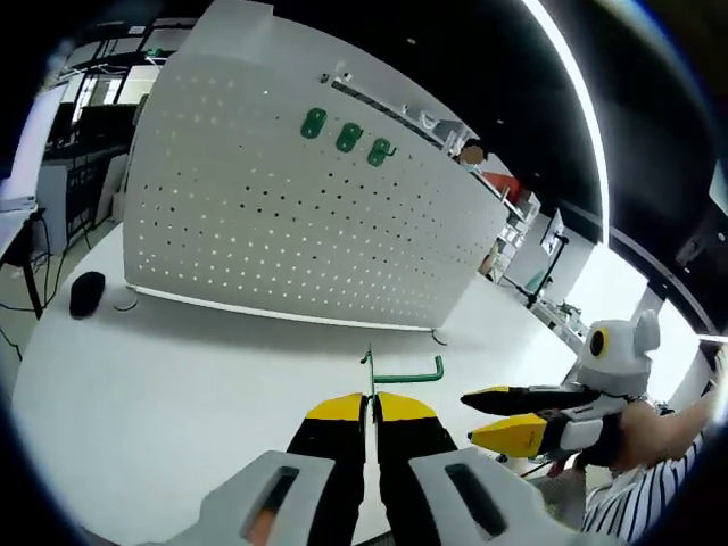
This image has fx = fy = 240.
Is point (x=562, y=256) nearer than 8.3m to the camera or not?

yes

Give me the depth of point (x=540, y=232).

4.21m

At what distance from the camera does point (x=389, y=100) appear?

2.33m

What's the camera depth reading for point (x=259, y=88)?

0.20m

